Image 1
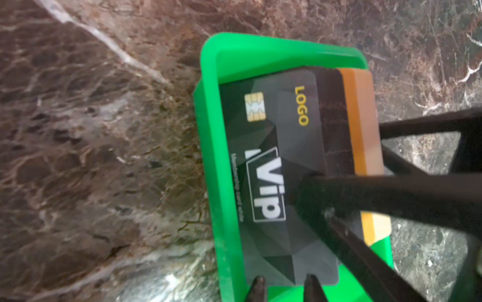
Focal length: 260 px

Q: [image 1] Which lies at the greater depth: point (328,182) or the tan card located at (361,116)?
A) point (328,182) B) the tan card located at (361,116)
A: B) the tan card located at (361,116)
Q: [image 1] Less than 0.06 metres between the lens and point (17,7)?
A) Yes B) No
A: B) No
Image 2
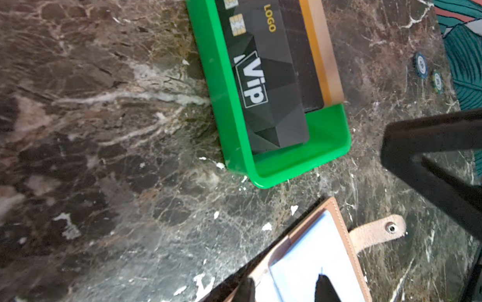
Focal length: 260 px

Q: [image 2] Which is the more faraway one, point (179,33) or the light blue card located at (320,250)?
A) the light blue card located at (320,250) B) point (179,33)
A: A) the light blue card located at (320,250)
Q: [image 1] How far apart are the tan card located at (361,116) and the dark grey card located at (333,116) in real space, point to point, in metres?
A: 0.020 metres
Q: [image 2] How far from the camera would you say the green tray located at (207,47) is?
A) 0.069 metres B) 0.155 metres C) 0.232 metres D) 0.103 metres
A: B) 0.155 metres
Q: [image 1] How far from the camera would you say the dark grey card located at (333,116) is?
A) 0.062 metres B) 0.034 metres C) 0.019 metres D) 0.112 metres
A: D) 0.112 metres
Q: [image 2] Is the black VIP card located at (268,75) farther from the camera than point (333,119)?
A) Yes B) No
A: B) No
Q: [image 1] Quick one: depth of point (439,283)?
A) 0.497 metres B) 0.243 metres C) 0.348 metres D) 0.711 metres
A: B) 0.243 metres
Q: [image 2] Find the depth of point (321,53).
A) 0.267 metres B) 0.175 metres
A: B) 0.175 metres
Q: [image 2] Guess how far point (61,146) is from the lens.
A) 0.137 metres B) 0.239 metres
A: A) 0.137 metres
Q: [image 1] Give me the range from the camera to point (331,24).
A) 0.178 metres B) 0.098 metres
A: A) 0.178 metres
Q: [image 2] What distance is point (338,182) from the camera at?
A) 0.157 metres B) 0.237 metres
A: B) 0.237 metres
